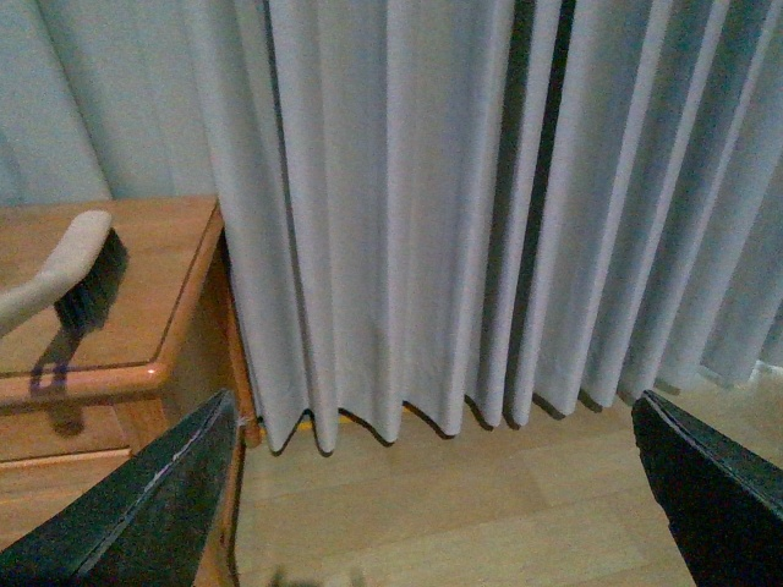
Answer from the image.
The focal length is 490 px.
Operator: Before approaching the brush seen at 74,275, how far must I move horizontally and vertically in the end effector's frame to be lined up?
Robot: left 27.4 cm / down 11.5 cm
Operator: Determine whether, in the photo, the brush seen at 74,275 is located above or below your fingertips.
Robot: above
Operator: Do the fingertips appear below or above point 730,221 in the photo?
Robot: below
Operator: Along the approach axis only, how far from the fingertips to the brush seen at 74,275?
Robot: roughly 28.2 cm
